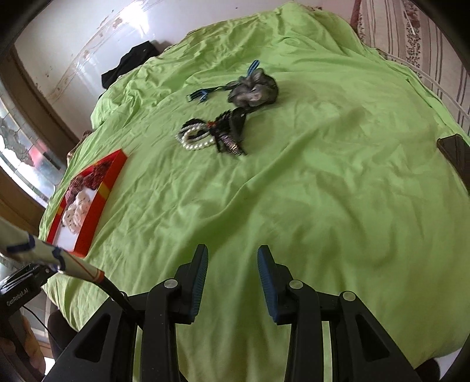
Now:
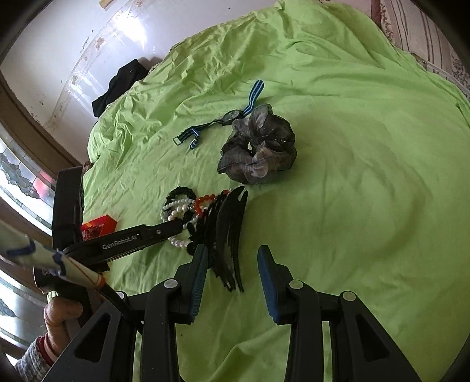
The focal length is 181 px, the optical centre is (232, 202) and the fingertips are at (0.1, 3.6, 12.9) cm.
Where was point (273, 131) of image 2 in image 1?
[265, 81]
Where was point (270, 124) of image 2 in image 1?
[263, 78]
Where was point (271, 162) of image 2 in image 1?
[263, 91]
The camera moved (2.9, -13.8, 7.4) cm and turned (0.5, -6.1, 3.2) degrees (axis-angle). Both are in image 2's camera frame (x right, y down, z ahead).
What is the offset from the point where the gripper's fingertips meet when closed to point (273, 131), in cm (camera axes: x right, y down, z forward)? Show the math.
Same point in image 1: (265, 81)
Lens distortion: too large to triangulate
Estimated depth ≈ 18.5 cm
Right of the camera ≈ 4.6 cm
Down from the camera ≈ -7.9 cm
Offset = (right, down, depth) − fingertips = (4.6, -7.9, 18.5) − (0.1, 3.6, 12.9) = (4.5, -11.5, 5.6) cm
Between the fingers? no
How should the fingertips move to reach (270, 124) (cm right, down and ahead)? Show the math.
Same point in image 1: (263, 78)
Lens distortion: too large to triangulate
Estimated depth ≈ 18.6 cm
Right of the camera ≈ 4.3 cm
Down from the camera ≈ -8.8 cm
Offset = (right, down, depth) − fingertips = (4.3, -8.8, 18.6) − (0.1, 3.6, 12.9) = (4.2, -12.4, 5.7) cm
Between the fingers? no
